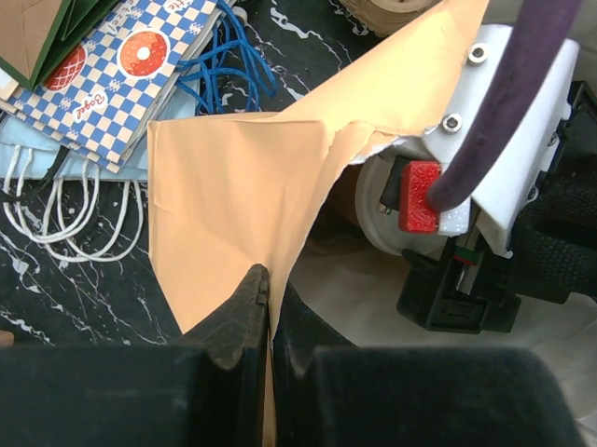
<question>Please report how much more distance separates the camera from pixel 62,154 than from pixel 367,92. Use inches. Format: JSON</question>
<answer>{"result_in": 10.1}</answer>
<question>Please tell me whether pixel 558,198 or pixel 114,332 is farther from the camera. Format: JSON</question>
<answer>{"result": "pixel 114,332"}</answer>
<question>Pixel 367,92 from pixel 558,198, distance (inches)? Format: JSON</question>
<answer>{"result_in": 3.4}</answer>
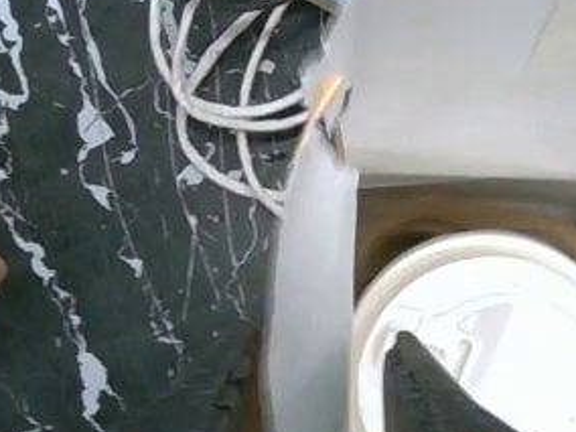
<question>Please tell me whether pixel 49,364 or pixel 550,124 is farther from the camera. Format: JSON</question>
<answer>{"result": "pixel 49,364"}</answer>
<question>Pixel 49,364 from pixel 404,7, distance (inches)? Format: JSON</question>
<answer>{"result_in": 11.7}</answer>
